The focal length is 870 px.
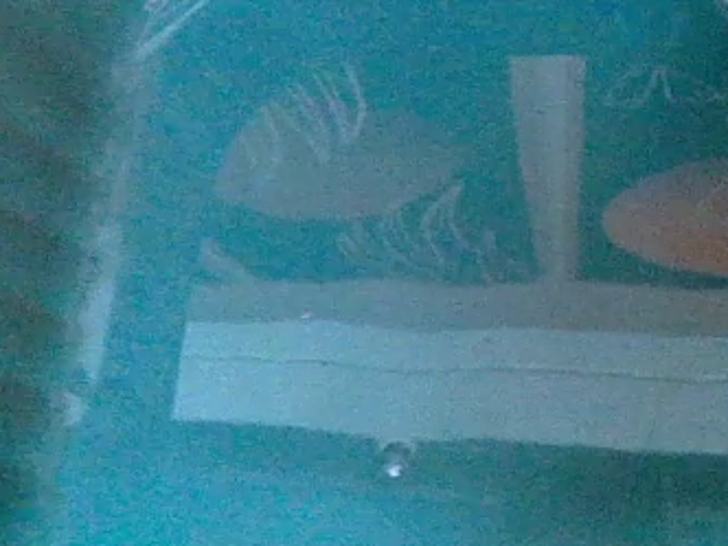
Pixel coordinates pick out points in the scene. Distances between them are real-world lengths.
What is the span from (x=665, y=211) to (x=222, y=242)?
0.283ft

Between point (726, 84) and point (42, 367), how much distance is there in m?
0.14

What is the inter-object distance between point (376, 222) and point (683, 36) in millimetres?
69

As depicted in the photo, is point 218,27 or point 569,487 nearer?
point 569,487

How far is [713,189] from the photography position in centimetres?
15.5

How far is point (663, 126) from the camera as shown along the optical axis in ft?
0.53

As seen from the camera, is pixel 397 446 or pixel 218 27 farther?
pixel 218 27

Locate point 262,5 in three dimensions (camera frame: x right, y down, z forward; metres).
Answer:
(-0.022, -0.057, 0.188)

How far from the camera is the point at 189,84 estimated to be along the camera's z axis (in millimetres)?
188

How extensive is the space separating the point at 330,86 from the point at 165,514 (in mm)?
91

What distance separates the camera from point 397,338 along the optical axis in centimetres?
16.5

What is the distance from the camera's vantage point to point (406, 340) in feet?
0.54

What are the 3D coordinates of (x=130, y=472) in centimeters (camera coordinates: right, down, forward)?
(-4.5, 3.9, 16.8)

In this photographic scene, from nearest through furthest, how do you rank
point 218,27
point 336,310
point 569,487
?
point 569,487 < point 336,310 < point 218,27

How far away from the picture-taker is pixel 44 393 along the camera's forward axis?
0.564 ft

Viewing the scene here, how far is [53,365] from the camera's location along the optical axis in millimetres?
174

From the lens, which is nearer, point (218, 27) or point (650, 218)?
point (650, 218)

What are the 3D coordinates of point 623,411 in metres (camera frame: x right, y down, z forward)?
(0.046, 0.024, 0.151)

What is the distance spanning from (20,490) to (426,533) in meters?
0.08

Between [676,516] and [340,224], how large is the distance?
0.270 ft

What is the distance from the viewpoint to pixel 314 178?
177 mm

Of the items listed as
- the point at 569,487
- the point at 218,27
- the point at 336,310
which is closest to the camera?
the point at 569,487

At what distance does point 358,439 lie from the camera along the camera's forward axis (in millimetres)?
161
